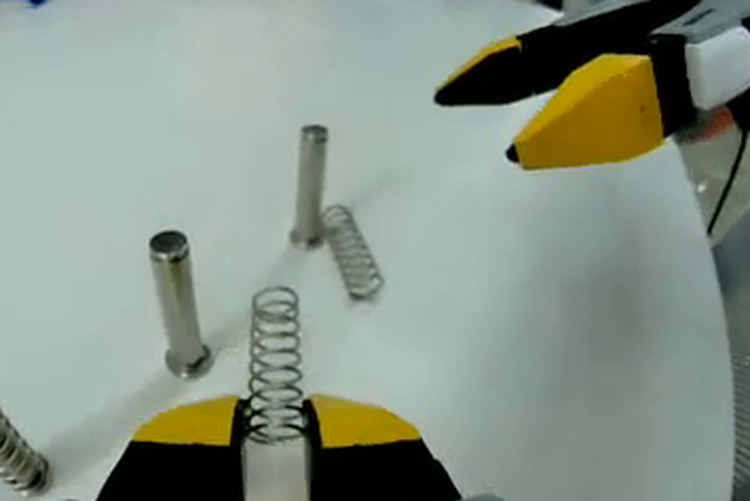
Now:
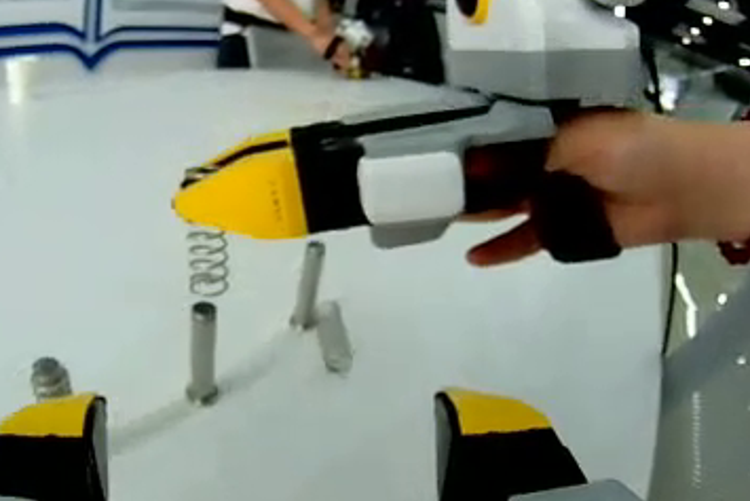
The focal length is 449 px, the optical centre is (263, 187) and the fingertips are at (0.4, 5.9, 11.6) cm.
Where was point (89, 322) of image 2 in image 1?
[52, 282]
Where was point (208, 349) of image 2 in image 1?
[184, 298]
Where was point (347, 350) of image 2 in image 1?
[371, 271]
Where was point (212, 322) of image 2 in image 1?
[184, 259]
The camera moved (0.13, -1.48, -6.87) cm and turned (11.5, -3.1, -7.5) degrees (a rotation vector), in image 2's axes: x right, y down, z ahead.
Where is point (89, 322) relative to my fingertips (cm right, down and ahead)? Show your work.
Match in image 1: (52, 282)
Lens distortion: too large to triangulate
Estimated depth ≈ 25.2 cm
Right of the camera ≈ -10.6 cm
Down from the camera ≈ 8.3 cm
From the fingertips = (right, down, depth) − fingertips = (-10.6, 8.3, 25.2) − (0.4, 5.9, 11.6) = (-11.0, 2.4, 13.6) cm
Is that point where the fingertips would close? no
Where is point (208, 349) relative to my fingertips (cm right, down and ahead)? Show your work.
Match in image 1: (184, 298)
Lens distortion: too large to triangulate
Estimated depth ≈ 19.4 cm
Right of the camera ≈ -2.5 cm
Down from the camera ≈ 7.4 cm
From the fingertips = (right, down, depth) − fingertips = (-2.5, 7.4, 19.4) − (0.4, 5.9, 11.6) = (-2.9, 1.5, 7.8) cm
Is that point where the fingertips would close? no
